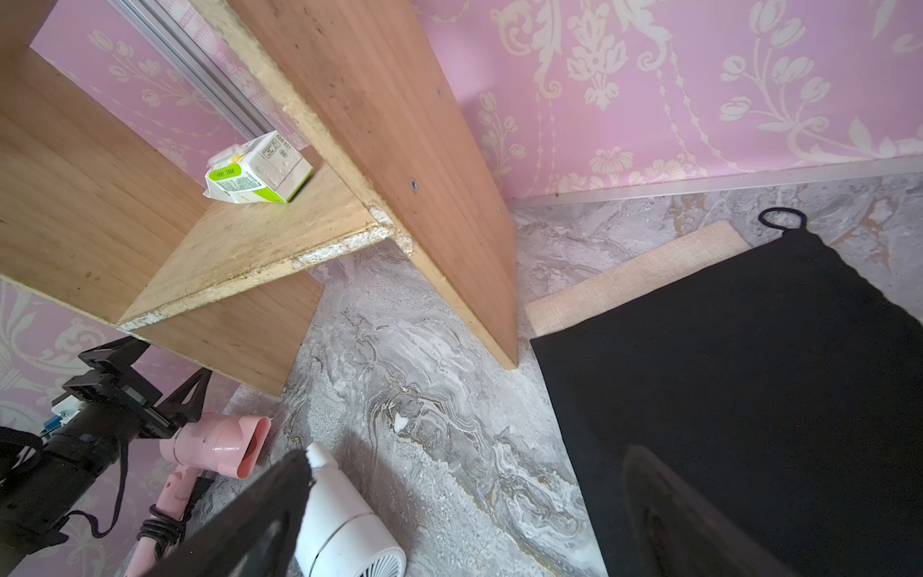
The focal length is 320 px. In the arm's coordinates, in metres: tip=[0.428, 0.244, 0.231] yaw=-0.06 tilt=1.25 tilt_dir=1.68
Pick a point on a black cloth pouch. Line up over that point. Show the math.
Black cloth pouch: at (754, 371)
Where the gripper would land: (597, 552)
Gap right in the image ~ 0.138 m
Gap up in the image ~ 0.090 m
Image right, in the arm's axes = (cos(yaw), sin(yaw)) = (cos(-0.06), sin(-0.06)) = (0.998, -0.060)
Image up, in the arm's axes = (-sin(yaw), cos(yaw)) = (0.060, 0.998)
Move = gap right * image right + gap up * image up = 0.138 * (0.998, -0.060) + 0.090 * (0.060, 0.998) = (0.143, 0.082) m
Target = tip + move = (0.428, 0.244) + (0.143, 0.082) = (0.571, 0.326) m
Distance to move = sqrt(0.143**2 + 0.082**2) = 0.165 m
Lined up to begin with (within 0.02 m)? 0.165 >= 0.02, so no
